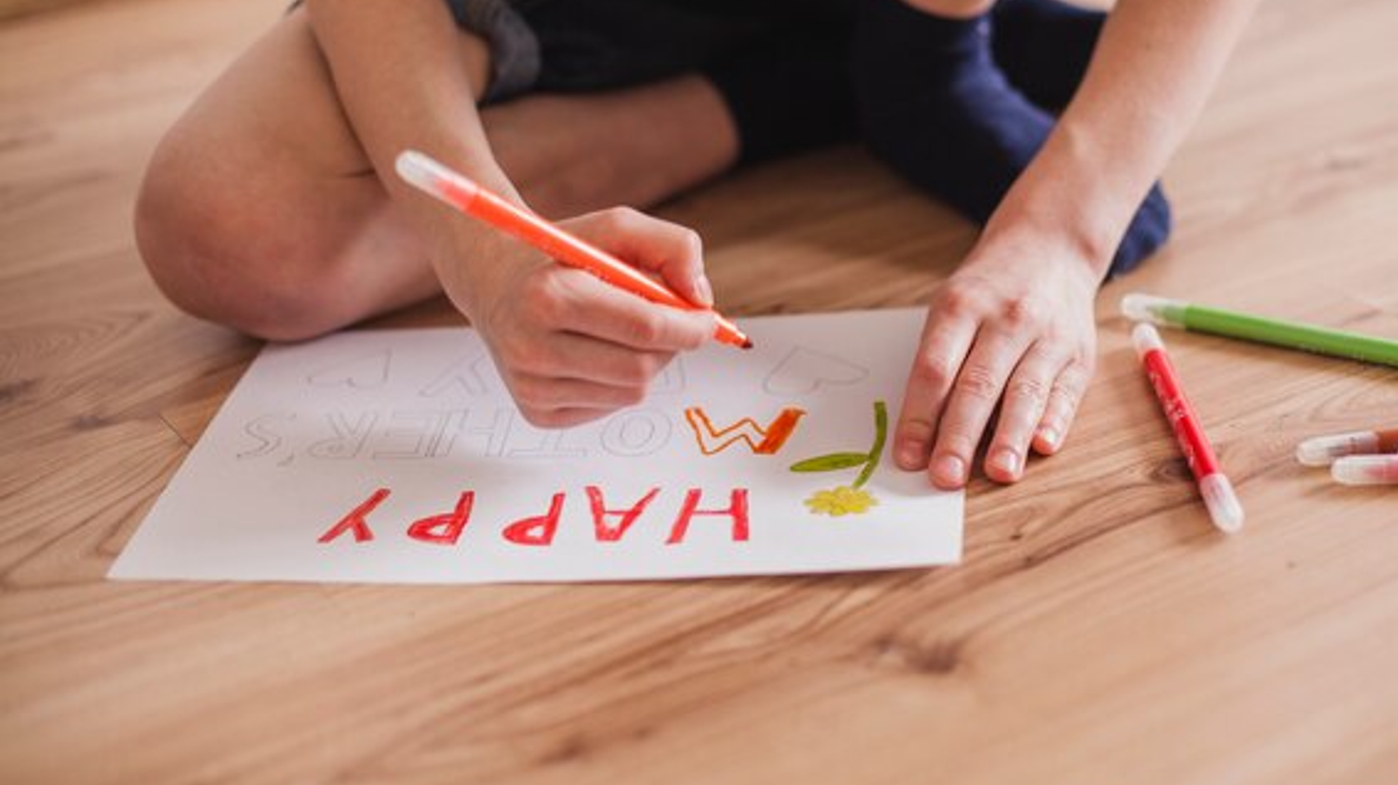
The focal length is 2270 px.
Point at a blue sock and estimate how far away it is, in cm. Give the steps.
Location: (976, 102)
Endpoints: (855, 28), (1169, 215)
Apparent size = √((1169 − 855)² + (215 − 28)²) = 365 px
Real size ≈ 17.3 cm
Distance = focal length × real size ÷ apparent size = 2270 × 17.3 ÷ 365 = 107.6 cm
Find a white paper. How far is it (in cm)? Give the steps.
Location: (554, 480)
Endpoints: (169, 487), (954, 494)
Apparent size = √((954 − 169)² + (494 − 487)²) = 785 px
Real size ≈ 30.7 cm
Distance = focal length × real size ÷ apparent size = 2270 × 30.7 ÷ 785 = 88.8 cm
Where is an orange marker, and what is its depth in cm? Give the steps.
Location: (549, 238)
Endpoints: (398, 159), (749, 341)
Apparent size = √((749 − 398)² + (341 − 159)²) = 395 px
Real size ≈ 13.6 cm
Distance = focal length × real size ÷ apparent size = 2270 × 13.6 ÷ 395 = 78.2 cm
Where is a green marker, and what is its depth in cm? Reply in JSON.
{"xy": [1320, 339], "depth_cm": 92.5}
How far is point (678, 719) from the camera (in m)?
0.785
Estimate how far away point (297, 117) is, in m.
0.990
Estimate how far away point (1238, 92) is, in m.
1.191
